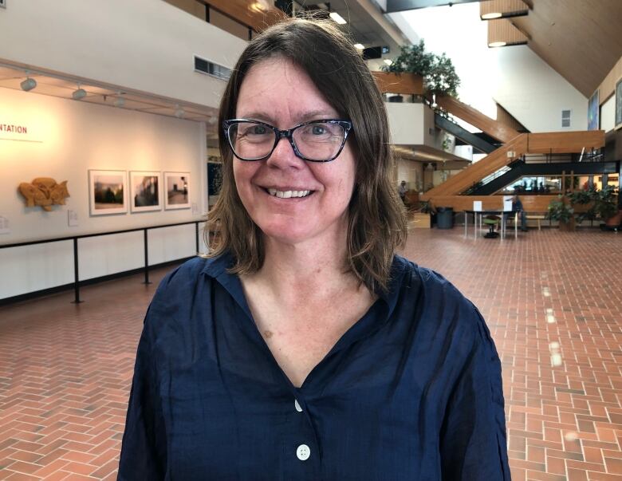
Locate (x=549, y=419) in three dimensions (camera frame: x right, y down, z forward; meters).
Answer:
(1.83, 1.37, 4.21)

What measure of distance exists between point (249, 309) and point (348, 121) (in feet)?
1.48

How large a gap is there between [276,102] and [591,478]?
3.37 metres

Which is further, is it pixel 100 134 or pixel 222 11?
pixel 222 11

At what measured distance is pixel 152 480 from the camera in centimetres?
123

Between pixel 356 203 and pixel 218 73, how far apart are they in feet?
34.3

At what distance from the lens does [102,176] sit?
10141 mm

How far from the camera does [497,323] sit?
23.4 ft

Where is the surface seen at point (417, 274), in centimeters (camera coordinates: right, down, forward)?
(24, 8, 124)

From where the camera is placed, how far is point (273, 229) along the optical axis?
112 centimetres

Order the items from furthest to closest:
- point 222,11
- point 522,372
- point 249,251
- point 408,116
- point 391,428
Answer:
1. point 408,116
2. point 222,11
3. point 522,372
4. point 249,251
5. point 391,428

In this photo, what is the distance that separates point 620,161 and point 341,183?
73.9 feet

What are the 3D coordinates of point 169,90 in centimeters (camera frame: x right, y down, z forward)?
(-246, -260, 955)

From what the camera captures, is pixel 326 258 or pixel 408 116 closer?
pixel 326 258

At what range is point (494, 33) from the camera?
1165 inches

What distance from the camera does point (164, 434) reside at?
1.21 m

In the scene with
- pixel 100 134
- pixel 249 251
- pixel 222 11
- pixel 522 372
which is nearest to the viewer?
pixel 249 251

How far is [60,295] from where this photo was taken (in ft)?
30.1

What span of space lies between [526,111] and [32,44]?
2953 centimetres

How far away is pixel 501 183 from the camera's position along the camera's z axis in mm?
23641

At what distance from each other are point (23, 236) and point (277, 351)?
858 centimetres

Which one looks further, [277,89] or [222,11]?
[222,11]

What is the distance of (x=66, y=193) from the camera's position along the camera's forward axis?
9172 mm
